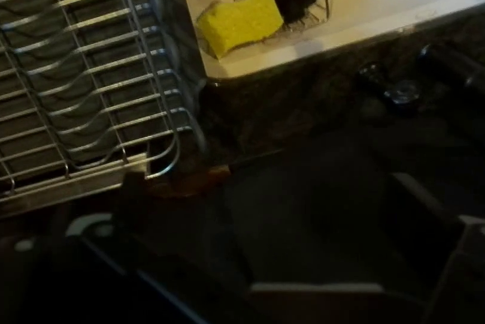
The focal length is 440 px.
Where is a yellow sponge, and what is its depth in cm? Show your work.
Location: (236, 23)
Edge pixels: (203, 36), (276, 5)
Size in the image = √((276 − 203)² + (36 − 5)²) = 79 px
True size ≈ 11.8 cm
Depth = focal length × true size / size in the image = 440 × 11.8 / 79 = 65.7 cm
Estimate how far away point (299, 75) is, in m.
0.67
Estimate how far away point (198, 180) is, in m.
0.74
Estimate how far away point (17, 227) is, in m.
0.62
